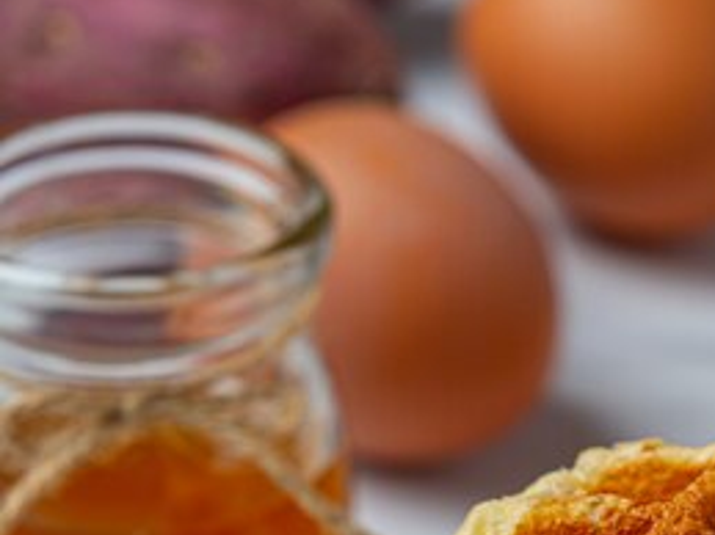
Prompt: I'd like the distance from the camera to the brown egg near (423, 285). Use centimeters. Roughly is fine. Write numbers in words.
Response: sixty-two centimetres

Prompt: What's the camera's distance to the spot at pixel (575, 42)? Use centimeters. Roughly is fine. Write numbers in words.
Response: sixty-nine centimetres

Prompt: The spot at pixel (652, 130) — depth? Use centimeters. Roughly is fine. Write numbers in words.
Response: sixty-nine centimetres

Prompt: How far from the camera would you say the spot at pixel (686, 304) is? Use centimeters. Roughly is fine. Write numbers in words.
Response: seventy centimetres

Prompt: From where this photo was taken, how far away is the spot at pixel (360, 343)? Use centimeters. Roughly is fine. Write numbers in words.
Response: sixty-two centimetres

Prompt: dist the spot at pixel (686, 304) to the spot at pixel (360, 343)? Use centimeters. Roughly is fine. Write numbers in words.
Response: nine centimetres

